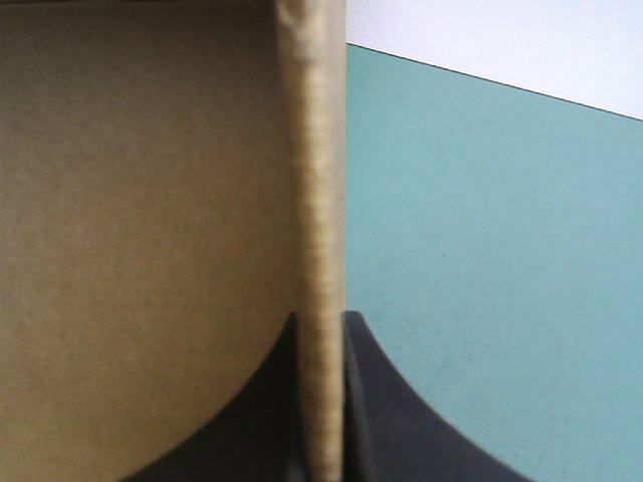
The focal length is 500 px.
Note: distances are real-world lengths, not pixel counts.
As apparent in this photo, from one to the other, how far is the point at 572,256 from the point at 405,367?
0.614 feet

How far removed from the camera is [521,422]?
0.394 meters

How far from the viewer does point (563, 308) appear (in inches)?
17.07

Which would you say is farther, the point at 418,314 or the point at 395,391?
the point at 418,314

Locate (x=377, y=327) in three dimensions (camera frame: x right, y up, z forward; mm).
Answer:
(49, -94, 423)

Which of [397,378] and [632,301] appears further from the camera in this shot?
[632,301]

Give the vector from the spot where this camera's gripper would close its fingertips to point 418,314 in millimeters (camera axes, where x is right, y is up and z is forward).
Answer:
(83, -52, 306)

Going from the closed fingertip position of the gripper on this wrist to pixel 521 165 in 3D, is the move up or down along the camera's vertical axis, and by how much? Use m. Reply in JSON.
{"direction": "up", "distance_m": 0.085}

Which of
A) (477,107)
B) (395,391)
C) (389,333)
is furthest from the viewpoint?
(477,107)

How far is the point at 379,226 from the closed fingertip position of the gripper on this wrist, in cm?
34.7

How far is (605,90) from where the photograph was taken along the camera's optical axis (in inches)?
21.19

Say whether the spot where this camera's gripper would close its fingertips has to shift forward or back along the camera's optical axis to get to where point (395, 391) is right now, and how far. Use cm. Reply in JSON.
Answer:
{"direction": "back", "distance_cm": 3.8}

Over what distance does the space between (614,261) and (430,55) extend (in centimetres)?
28.3

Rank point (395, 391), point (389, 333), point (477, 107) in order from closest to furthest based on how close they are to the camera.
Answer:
point (395, 391)
point (389, 333)
point (477, 107)

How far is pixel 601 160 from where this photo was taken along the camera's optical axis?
1.641ft

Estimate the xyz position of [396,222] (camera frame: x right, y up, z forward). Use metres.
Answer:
(0.072, -0.004, 0.466)

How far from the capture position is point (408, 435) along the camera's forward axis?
7.1 centimetres

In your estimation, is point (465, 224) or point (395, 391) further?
point (465, 224)

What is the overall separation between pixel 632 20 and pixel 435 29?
0.751 feet

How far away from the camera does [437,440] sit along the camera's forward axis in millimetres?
70

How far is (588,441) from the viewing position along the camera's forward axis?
15.32 inches

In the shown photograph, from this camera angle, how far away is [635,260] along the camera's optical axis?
454 millimetres

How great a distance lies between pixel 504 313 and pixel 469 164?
0.152 m

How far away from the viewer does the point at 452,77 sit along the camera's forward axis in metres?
0.544

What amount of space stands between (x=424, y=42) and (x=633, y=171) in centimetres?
25.5

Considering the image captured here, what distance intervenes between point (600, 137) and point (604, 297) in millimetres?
174

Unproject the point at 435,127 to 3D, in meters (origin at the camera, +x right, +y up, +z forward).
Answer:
(0.119, 0.094, 0.515)
